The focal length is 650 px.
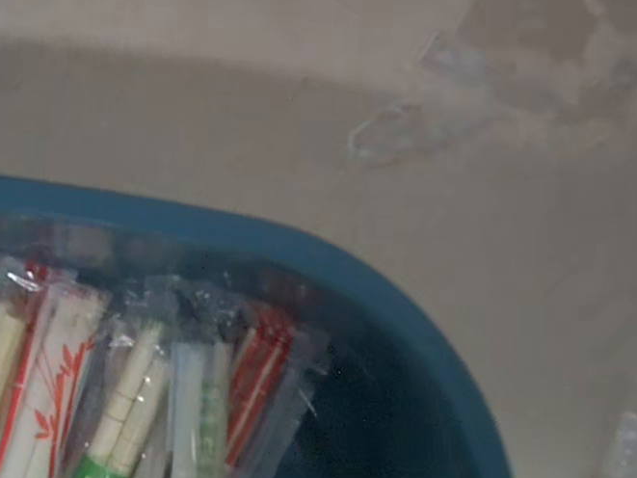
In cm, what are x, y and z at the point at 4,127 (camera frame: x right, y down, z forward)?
(-8.5, -3.0, 16.9)

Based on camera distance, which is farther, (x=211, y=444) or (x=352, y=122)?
(x=352, y=122)

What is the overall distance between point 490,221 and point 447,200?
1.1 cm

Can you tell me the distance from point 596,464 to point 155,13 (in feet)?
0.50

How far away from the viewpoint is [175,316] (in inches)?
5.64

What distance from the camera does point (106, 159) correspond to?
0.564ft

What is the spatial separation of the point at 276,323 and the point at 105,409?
0.04m

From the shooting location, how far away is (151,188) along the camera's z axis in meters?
0.17

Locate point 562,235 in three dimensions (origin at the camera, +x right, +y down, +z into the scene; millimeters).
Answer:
(56, 1, 184)

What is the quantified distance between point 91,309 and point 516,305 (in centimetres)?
10.5

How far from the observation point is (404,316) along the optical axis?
0.352 feet

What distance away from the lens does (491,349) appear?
0.583ft

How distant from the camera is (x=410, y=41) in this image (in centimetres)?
18.7

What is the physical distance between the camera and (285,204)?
0.18 meters

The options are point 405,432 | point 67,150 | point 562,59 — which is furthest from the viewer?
point 562,59

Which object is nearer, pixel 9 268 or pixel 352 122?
pixel 9 268

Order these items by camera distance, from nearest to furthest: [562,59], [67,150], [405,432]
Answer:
[405,432], [67,150], [562,59]

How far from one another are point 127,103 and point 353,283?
97 mm

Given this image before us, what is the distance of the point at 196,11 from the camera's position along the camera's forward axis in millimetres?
180

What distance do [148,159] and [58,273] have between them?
4.0cm

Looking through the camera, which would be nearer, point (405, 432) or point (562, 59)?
point (405, 432)

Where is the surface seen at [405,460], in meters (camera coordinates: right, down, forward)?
(0.016, 0.041, 0.134)

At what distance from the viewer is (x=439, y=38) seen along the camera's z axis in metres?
0.19
